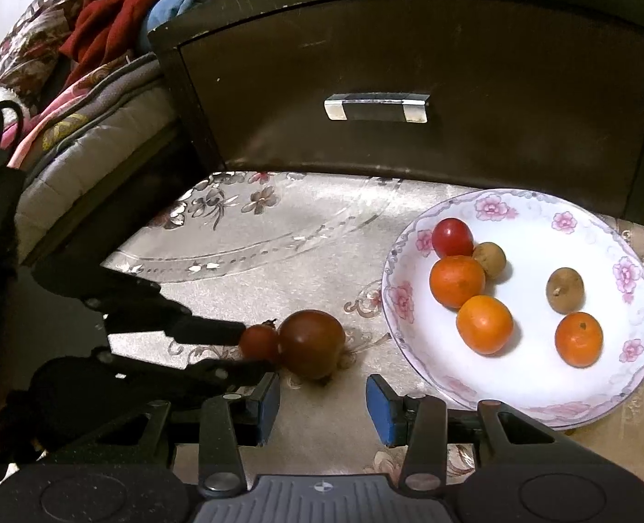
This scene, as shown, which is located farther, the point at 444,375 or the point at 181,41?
the point at 181,41

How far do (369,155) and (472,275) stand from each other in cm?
17.7

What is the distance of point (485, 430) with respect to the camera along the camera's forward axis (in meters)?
0.067

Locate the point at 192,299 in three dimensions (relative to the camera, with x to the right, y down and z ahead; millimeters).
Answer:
(-114, 32, 286)

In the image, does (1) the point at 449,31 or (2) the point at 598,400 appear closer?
(2) the point at 598,400

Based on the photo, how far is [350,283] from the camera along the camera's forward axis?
0.256m

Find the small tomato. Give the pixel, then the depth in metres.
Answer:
(257, 341), 0.203 metres

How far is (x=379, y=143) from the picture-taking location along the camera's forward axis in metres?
0.304

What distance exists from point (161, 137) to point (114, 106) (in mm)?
88

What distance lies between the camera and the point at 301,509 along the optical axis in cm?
4.5

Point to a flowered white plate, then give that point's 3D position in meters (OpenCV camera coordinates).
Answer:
(532, 402), at (0.111, 0.071, 0.144)

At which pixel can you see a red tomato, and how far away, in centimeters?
(451, 235), 20.8 centimeters

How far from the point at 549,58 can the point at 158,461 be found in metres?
0.293

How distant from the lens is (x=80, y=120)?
1.006ft

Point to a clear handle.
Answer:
[376,107]

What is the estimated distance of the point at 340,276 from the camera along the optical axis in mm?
264

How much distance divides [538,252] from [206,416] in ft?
0.774

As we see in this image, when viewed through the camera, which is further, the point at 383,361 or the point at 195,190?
the point at 195,190

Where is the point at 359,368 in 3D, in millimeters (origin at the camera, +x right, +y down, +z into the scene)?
(23, 66, 204)

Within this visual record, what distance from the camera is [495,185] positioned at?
0.878 feet

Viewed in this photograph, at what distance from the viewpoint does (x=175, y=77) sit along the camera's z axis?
0.350m
